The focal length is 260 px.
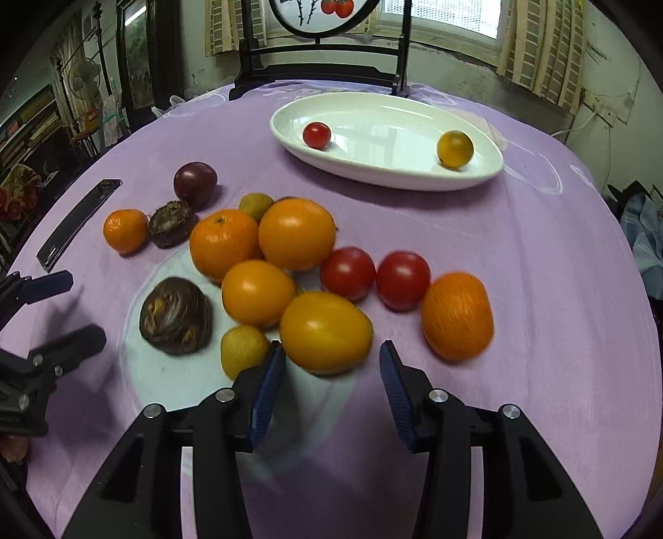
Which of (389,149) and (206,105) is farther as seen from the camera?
(206,105)

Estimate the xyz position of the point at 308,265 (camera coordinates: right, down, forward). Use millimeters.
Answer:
(-12, -8, 125)

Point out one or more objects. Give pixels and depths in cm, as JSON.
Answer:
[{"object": "white oval dish", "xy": [398, 174], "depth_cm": 16.0}, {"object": "yellow-orange fruit", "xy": [325, 332], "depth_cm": 10.2}, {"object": "red cherry tomato", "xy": [316, 135], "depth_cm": 21.4}]

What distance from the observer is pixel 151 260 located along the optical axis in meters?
0.16

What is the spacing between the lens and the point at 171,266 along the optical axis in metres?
0.16

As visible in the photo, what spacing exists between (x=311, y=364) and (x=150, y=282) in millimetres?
133

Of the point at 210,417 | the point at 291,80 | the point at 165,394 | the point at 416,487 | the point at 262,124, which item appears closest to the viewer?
the point at 210,417

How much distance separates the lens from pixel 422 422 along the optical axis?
0.07m

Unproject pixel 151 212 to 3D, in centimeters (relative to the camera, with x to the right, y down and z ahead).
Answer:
(-17.4, -6.8, 19.3)

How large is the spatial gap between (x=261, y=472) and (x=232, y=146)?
1.010 feet

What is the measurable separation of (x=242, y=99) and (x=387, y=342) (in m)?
0.51

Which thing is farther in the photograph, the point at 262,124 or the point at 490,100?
the point at 490,100

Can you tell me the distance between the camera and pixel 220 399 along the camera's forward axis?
7.1cm

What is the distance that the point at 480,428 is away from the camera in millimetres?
62

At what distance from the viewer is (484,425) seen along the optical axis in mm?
63

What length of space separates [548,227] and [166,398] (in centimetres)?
33.3

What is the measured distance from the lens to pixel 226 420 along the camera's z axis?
6.5 centimetres

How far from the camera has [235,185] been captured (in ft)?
0.68
